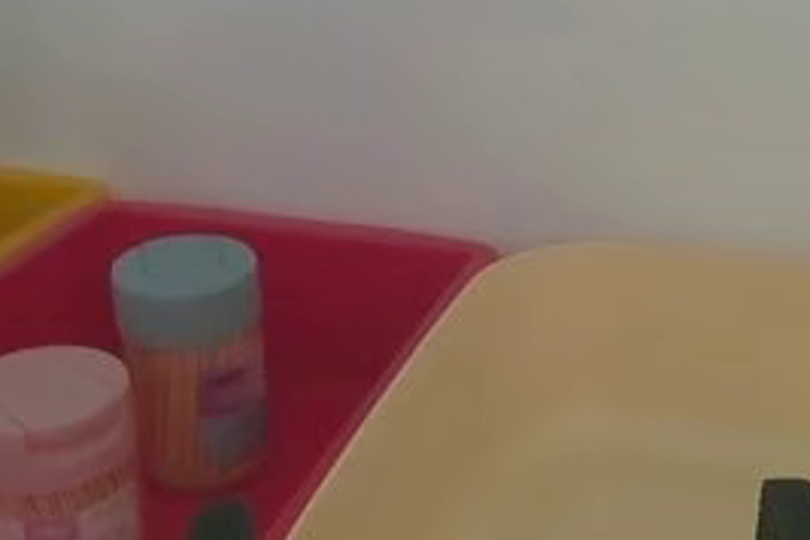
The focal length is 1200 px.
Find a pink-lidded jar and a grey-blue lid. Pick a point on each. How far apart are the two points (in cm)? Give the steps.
Pink-lidded jar: pixel (40, 417), depth ≈ 31.8 cm
Grey-blue lid: pixel (189, 289), depth ≈ 38.9 cm
Gap in the image plane ≈ 4.1 cm
Depth gap = 38.9 - 31.8 = 7.1 cm
Distance = √(gap in the image plane² + depth gap²) = √(4.1² + 7.1²) = 8.2 cm
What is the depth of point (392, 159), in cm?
46.7
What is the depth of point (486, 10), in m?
0.434
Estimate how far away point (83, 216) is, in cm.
47.8
